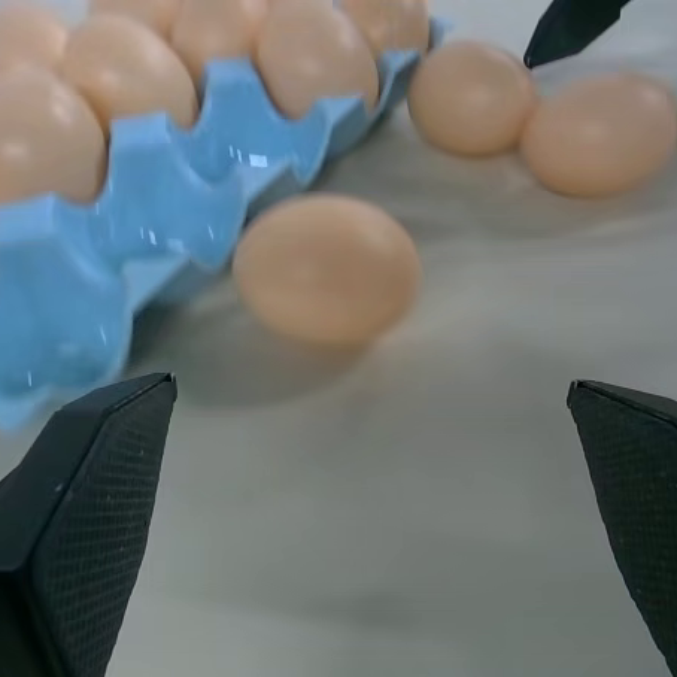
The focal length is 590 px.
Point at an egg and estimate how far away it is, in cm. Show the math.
Location: (327, 269)
Edge pixels: (237, 249), (416, 289)
Span in the image = √((416 − 237)² + (289 − 249)²) = 183 px
Real span ≈ 4.8 cm
Depth = focal length × real span / span in the image = 590 × 4.8 / 183 = 15.5 cm
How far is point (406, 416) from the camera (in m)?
0.147
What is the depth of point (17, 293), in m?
0.152
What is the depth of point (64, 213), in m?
0.160
